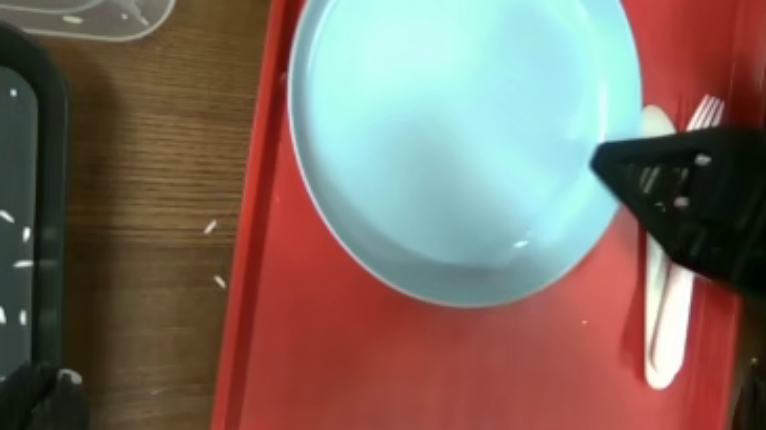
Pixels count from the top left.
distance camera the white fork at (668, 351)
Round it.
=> approximately 38 cm
